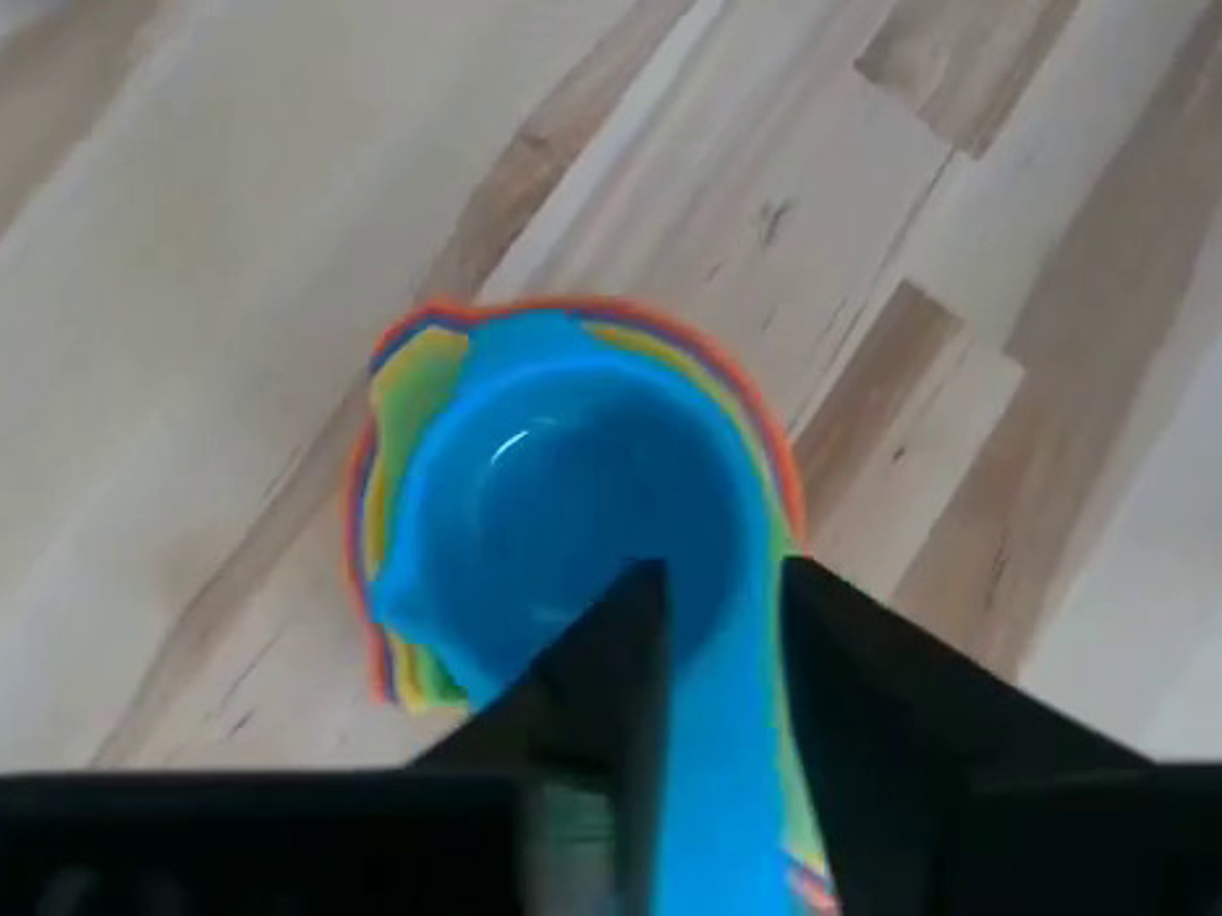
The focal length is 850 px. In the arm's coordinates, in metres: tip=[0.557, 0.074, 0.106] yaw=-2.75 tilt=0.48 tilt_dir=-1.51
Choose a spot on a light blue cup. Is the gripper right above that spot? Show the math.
Light blue cup: at (579, 472)
Going straight down, the gripper lands at: (623, 561)
Error right in the image ≈ -0.017 m
Error up in the image ≈ 0.018 m
Image right, in the arm's axes = (cos(yaw), sin(yaw)) = (cos(-2.75), sin(-2.75)) = (-0.924, -0.382)
Image up, in the arm's axes = (-sin(yaw), cos(yaw)) = (0.382, -0.924)
Move = error right · image right + error up · image up = -0.017 · (-0.924, -0.382) + 0.018 · (0.382, -0.924) = (0.023, -0.010) m
Goal = tip + move = (0.557, 0.074) + (0.023, -0.010) = (0.580, 0.064) m
Length of the move = √(0.023² + (-0.010)²) = 0.025 m
Lined up (within 0.02 m)? 0.025 ≥ 0.02, so no
